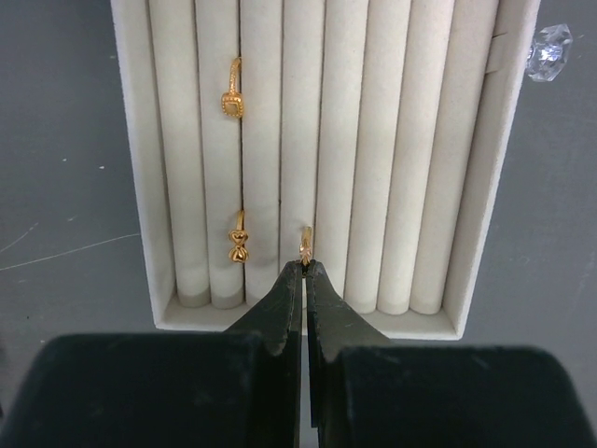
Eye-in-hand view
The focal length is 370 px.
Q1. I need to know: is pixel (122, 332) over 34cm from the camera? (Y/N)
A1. N

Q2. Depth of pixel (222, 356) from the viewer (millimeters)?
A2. approximately 33mm

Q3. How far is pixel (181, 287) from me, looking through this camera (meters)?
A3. approximately 0.163m

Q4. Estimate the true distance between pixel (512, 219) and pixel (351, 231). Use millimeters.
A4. approximately 77mm

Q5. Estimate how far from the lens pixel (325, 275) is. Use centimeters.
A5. approximately 12.6cm

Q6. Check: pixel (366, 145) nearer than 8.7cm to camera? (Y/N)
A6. N

